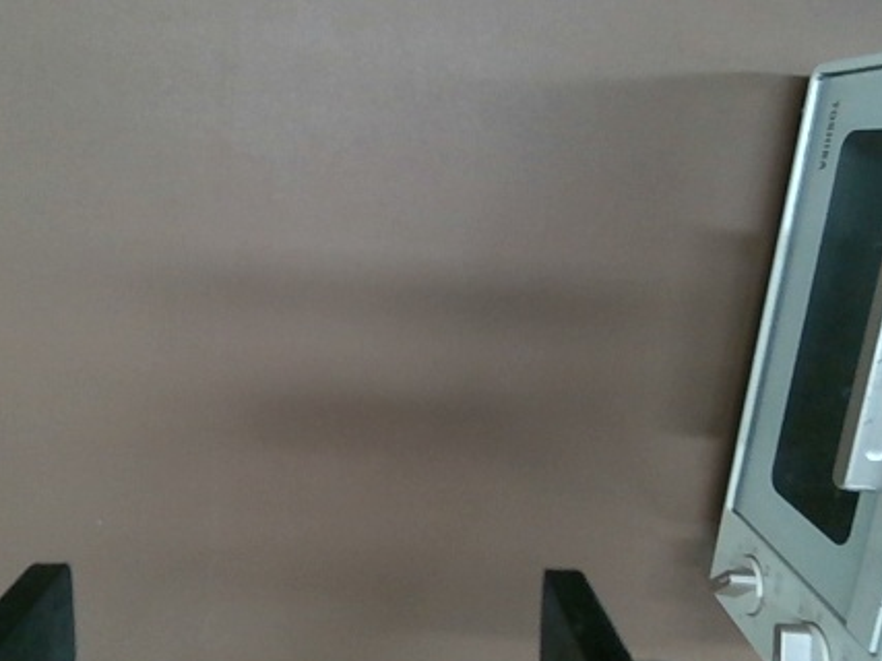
Q1. What side-to-side motion aligns the claw with the round knob near (736,581)?
A1. right by 23.8 cm

Q2. If the end effector travels 56 cm straight along where it's pointed, does it stop short of the round knob near (736,581)? Answer yes or no.
A2. no

